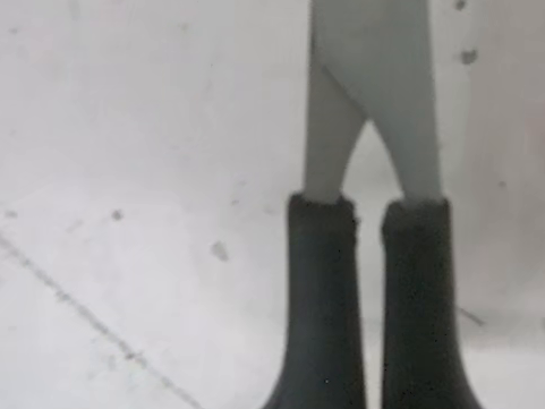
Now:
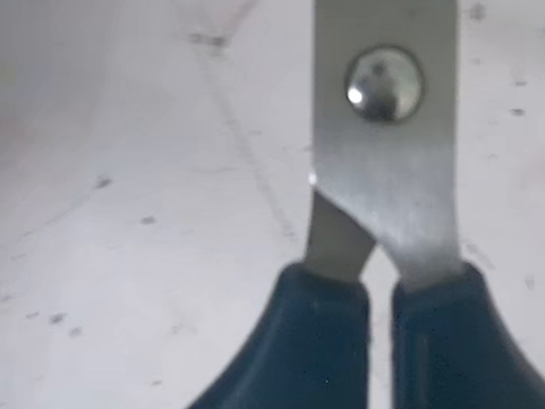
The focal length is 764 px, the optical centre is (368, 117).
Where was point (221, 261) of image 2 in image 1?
out of view
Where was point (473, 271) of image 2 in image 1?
moved
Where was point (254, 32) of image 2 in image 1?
out of view
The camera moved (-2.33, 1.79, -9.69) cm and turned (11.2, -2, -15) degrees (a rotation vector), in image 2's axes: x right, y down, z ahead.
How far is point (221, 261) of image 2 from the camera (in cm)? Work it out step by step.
Same point in image 1: out of view, so can't triangulate
Depth ≈ 21.7 cm
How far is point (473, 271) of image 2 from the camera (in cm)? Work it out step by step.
Same point in image 1: it moved, so can't triangulate
Depth ≈ 8.0 cm
